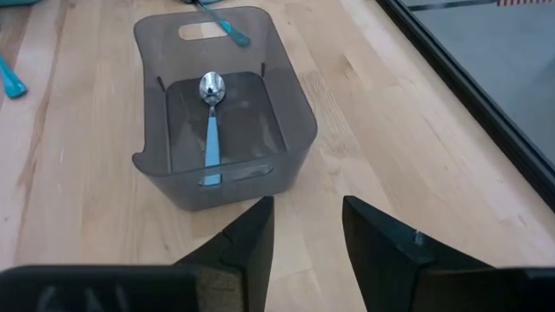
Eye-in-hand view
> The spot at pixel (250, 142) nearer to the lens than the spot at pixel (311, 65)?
Yep
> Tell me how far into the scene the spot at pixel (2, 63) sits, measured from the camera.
344 mm
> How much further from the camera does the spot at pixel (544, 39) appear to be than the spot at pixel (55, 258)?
1721 mm
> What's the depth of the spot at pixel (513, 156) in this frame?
309 mm
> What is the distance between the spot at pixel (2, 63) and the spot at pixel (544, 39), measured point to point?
2807 mm
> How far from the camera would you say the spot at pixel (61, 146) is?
294 mm
